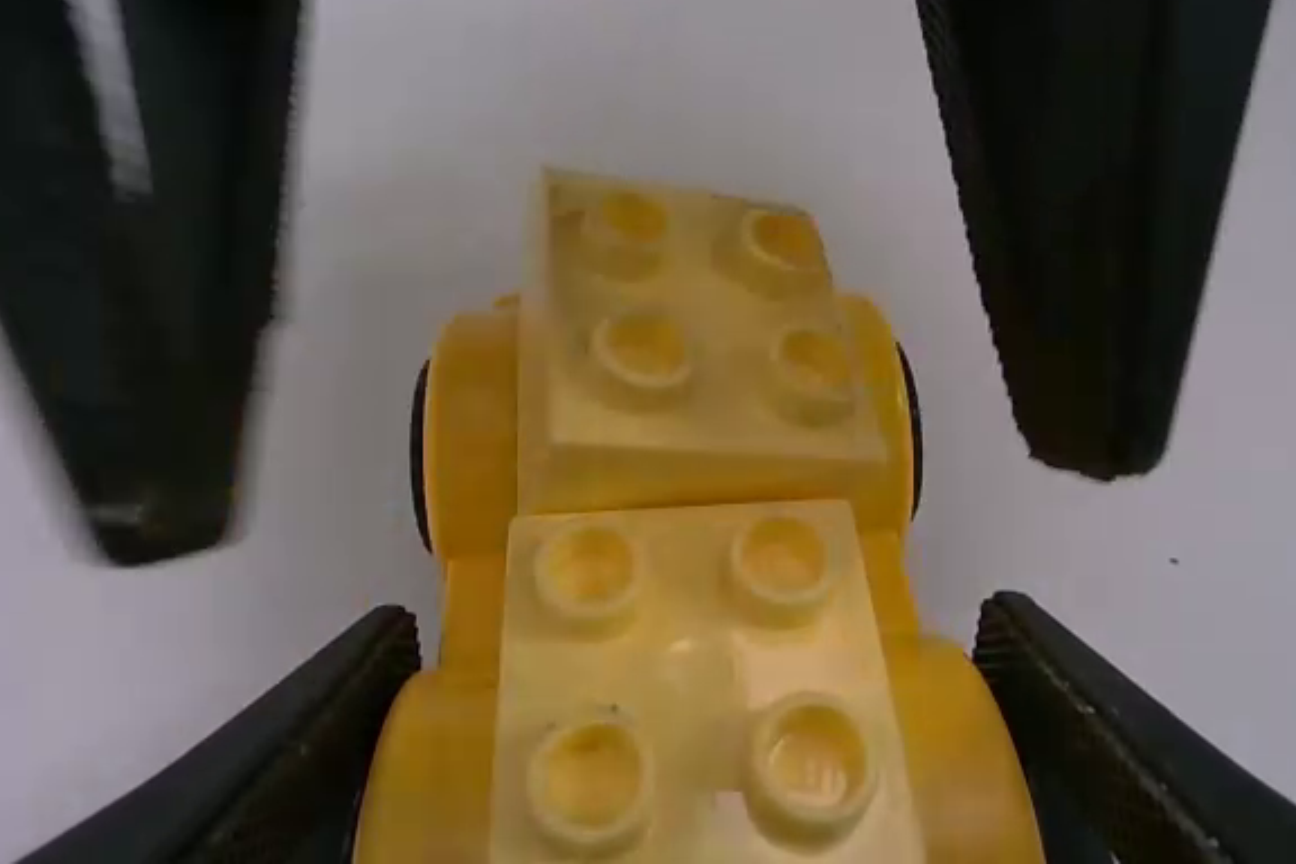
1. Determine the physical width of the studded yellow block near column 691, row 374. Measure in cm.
3.5
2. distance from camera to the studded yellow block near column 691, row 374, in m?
0.087
